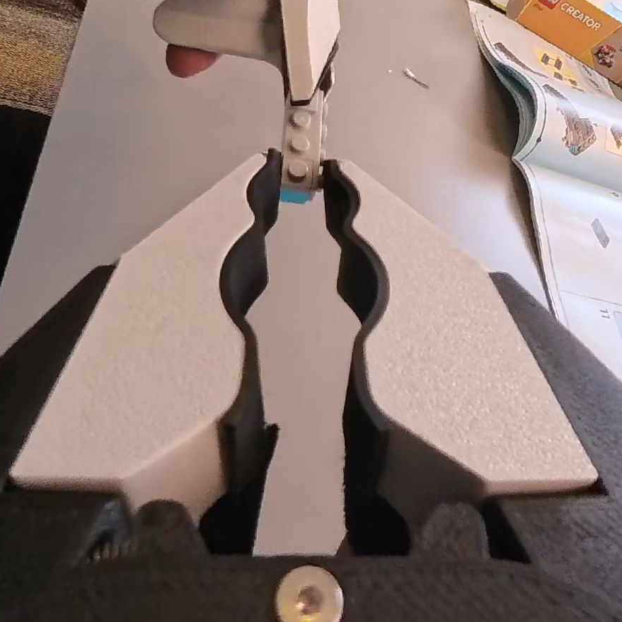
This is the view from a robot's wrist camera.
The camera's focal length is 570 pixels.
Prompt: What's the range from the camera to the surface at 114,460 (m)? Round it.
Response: It's 0.07 metres away.

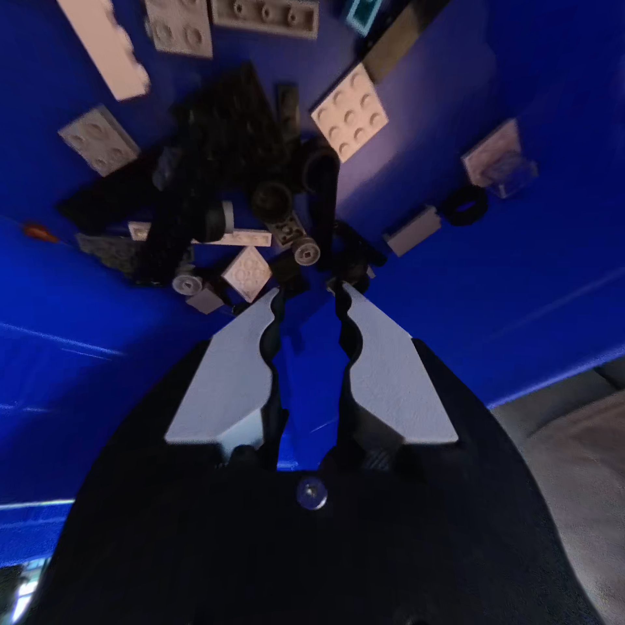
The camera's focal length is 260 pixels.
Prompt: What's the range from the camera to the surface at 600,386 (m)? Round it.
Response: It's 0.38 metres away.

